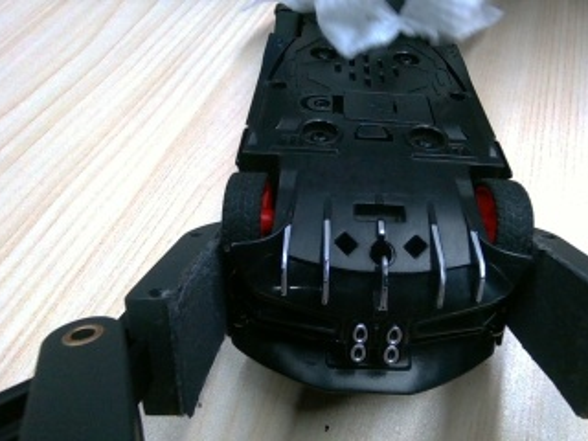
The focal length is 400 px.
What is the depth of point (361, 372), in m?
0.079
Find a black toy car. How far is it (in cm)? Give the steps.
Position in the image: (377, 217)
Endpoints: (228, 182), (529, 247)
Span in pixels = √((529 − 228)² + (247 − 182)²) = 308 px
Physical span ≈ 6.0 cm
Depth = focal length × physical span ÷ span in pixels = 400 × 6.0 ÷ 308 = 7.8 cm
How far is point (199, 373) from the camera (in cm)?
7.2
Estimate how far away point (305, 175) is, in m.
0.079
